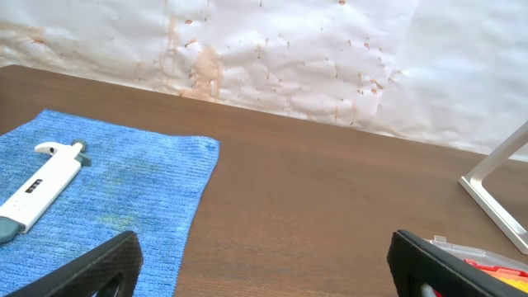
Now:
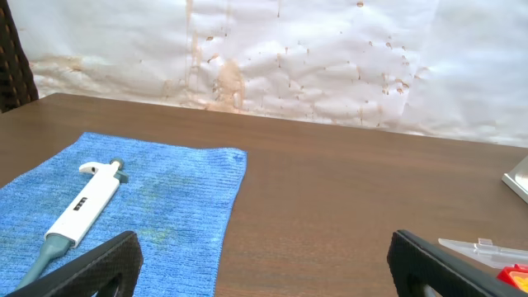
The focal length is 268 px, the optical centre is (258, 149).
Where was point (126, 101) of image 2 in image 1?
[95, 80]
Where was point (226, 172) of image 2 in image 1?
[197, 160]
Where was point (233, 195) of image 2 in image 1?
[202, 185]
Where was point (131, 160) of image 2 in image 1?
[96, 143]
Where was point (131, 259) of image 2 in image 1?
on the gripper
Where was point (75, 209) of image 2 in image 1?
[27, 191]
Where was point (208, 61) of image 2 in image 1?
[185, 45]
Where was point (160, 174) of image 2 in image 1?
[127, 159]
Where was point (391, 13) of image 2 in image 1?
[371, 14]
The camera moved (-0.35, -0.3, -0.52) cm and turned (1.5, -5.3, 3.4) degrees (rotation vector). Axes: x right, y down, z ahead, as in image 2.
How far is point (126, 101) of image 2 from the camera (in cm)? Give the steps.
In image 1: (95, 80)
Lens distortion: small
With the camera's turn undone = (95, 80) rotated by (-1.5, 5.3, -3.4) degrees = (125, 99)
Shift in y = 99 - 101 = -2 px, too small to triangulate
Estimated depth ~ 63.9 cm
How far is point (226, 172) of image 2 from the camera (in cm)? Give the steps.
In image 1: (197, 160)
Lens distortion: small
With the camera's turn undone = (197, 160) rotated by (-1.5, 5.3, -3.4) degrees = (223, 170)
Shift in x = 223 - 226 = -3 px, too small to triangulate
Estimated depth ~ 41.8 cm
